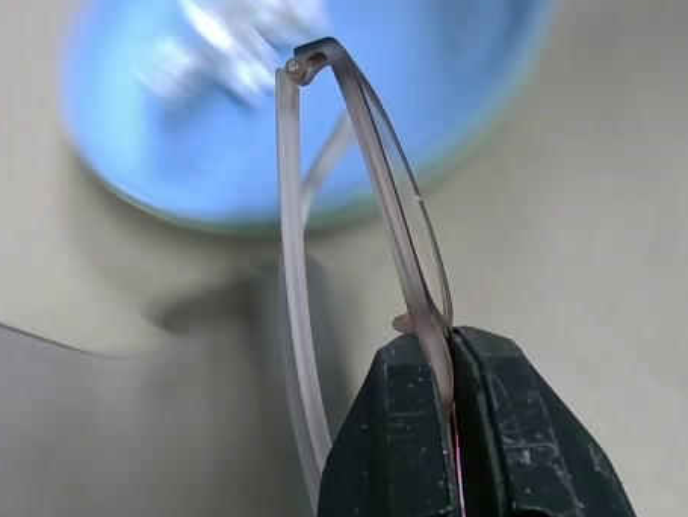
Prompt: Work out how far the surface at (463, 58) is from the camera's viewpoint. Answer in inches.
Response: 7.8in or so.

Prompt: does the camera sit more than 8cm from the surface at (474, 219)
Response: Yes.

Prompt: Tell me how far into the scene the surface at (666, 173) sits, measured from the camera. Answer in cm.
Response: The camera is 17.7cm from the surface at (666, 173).

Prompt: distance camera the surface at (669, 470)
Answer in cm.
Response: I'd estimate 14.6cm.

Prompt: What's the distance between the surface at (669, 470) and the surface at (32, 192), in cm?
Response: That's roughly 23.6cm.

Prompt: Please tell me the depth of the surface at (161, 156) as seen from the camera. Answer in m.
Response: 0.221m or so.

